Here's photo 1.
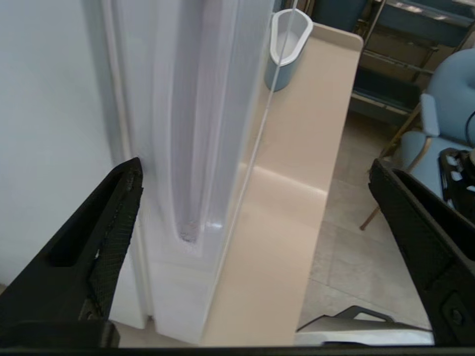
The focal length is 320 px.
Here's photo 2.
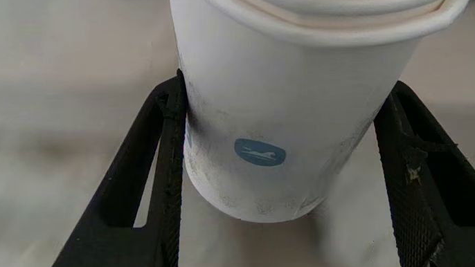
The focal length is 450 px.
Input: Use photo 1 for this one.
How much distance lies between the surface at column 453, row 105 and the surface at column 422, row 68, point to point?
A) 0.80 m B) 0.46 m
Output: B)
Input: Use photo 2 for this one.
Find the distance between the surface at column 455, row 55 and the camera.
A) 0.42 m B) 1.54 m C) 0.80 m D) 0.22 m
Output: A)
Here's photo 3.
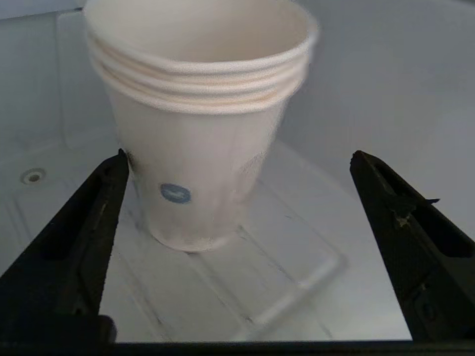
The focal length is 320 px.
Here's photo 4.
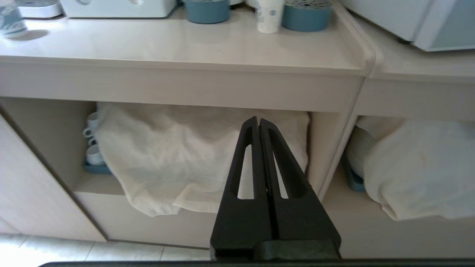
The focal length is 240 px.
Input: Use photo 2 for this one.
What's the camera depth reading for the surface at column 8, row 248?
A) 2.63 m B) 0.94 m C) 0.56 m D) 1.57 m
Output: B)
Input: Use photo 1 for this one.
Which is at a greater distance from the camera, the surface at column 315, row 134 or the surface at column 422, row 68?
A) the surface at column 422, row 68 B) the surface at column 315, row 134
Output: A)
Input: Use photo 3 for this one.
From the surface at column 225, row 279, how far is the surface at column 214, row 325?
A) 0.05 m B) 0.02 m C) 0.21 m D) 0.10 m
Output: B)
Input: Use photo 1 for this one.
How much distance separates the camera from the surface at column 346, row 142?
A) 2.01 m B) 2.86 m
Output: A)
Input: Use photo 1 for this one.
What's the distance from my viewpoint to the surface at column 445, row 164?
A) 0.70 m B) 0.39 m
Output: A)
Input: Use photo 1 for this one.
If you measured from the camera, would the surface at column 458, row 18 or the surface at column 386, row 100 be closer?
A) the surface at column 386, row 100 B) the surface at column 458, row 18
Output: B)
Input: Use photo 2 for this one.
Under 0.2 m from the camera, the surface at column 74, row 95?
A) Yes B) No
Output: B)
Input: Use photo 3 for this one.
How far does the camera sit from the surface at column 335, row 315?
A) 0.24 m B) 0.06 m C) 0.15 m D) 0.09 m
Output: C)
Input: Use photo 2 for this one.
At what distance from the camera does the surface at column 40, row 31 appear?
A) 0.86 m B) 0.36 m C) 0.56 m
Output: C)
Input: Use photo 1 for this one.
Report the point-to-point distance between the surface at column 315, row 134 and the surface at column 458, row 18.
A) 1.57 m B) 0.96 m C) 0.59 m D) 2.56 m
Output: A)
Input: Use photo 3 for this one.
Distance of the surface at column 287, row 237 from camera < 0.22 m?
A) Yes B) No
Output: A)
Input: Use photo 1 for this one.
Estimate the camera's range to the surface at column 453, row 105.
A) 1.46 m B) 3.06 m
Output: A)
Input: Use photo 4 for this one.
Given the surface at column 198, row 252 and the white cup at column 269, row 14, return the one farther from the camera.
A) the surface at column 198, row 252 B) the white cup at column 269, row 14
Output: A)
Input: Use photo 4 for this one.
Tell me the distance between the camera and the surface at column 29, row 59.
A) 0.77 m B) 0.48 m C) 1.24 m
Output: B)
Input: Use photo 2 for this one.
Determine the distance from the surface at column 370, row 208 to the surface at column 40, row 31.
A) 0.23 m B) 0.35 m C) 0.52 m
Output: C)
